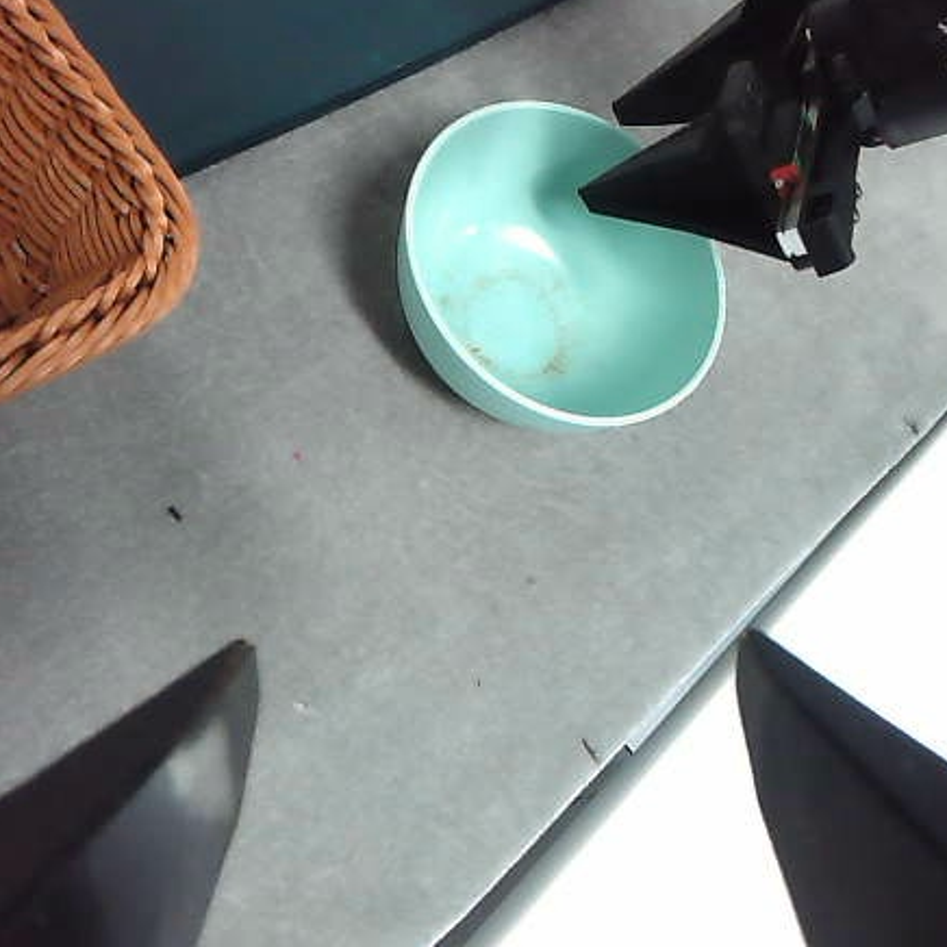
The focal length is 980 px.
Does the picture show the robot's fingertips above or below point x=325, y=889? The robot's fingertips appear above point x=325, y=889 in the picture.
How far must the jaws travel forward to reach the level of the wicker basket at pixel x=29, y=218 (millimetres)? 195 mm from the fingertips.
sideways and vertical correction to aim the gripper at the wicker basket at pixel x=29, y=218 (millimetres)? Shift it 142 mm to the left and 26 mm up.
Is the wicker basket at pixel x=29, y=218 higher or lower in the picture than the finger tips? The wicker basket at pixel x=29, y=218 is higher in the picture.
